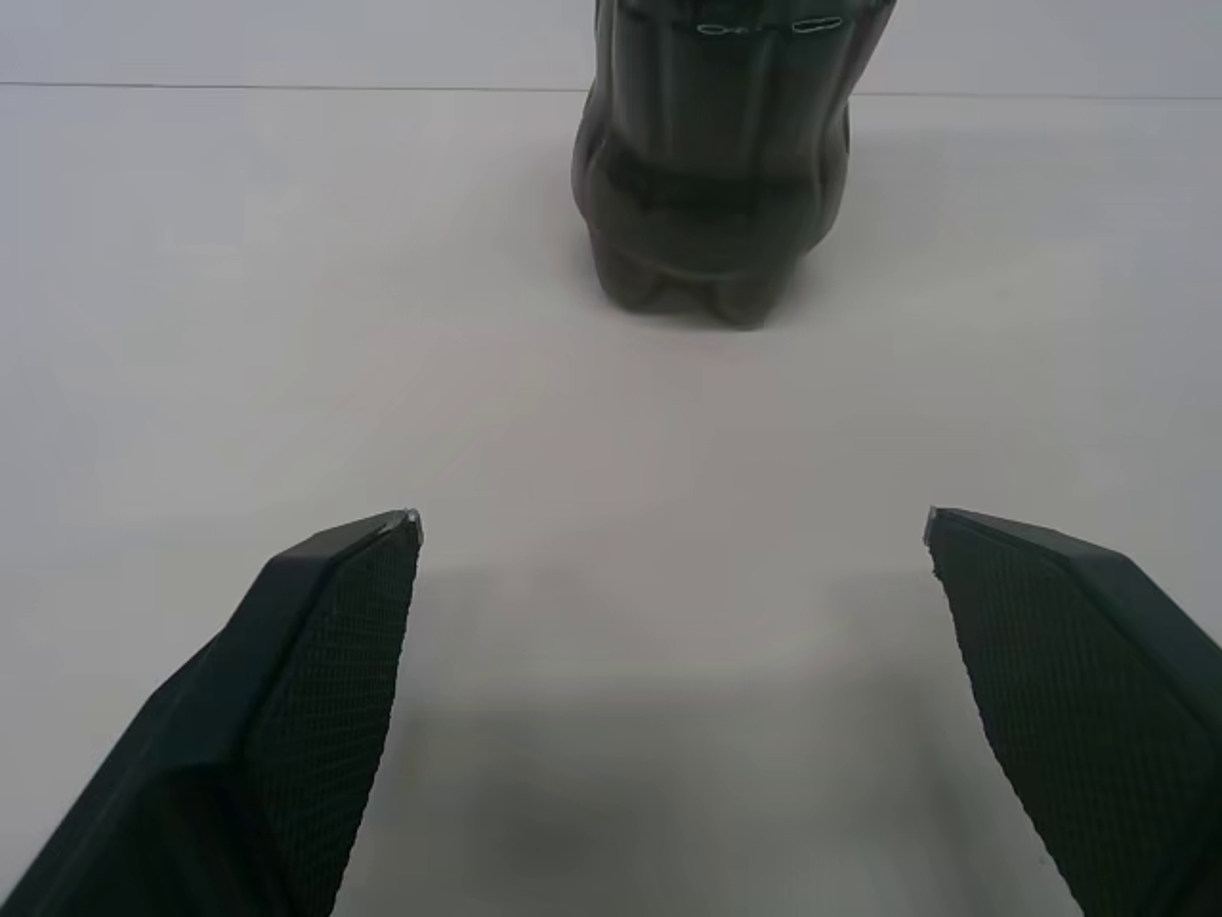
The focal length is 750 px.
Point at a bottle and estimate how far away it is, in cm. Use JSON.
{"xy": [711, 157], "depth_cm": 12.0}
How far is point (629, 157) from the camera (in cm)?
12.6
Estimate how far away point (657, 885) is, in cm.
9.7
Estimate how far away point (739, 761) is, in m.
0.109
